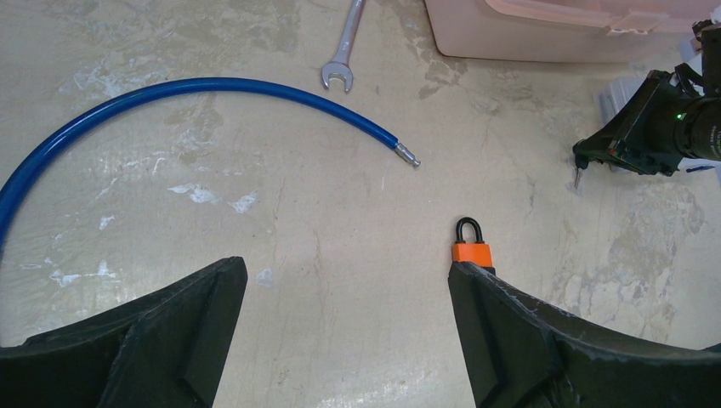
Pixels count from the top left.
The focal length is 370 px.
**Question:** what depth is the spot at pixel 194,170 at
Measure in centimeters. Round it. Number only.
**Answer:** 32

**Question:** the spot at pixel 697,99 further than 50 cm from cam
(yes/no)
**Answer:** no

**Question:** Note to self: check how much farther the spot at pixel 241,196 is from the camera than the spot at pixel 171,325. Measure in centimeters. Round it. Number only.
**Answer:** 24

**Question:** Compute the depth of the spot at pixel 229,278 in camera coordinates. Measure in centimeters. Round it. Number only.
**Answer:** 13

**Question:** What depth would a depth sensor at the camera report for the spot at pixel 456,51? Measure in centimeters. Round it. Number only.
**Answer:** 43

**Question:** What depth does the camera see the spot at pixel 460,216 at? Measure in centimeters. Round it. Number only.
**Answer:** 41

**Question:** If you measured straight from the spot at pixel 456,51 to the spot at pixel 229,278 with a ruler, what would you get? Measure in centimeters. Round it. Number only.
**Answer:** 40

**Question:** distance from the spot at pixel 171,325 to the spot at pixel 194,170? Measure in centimeters. Round it. Number only.
**Answer:** 26

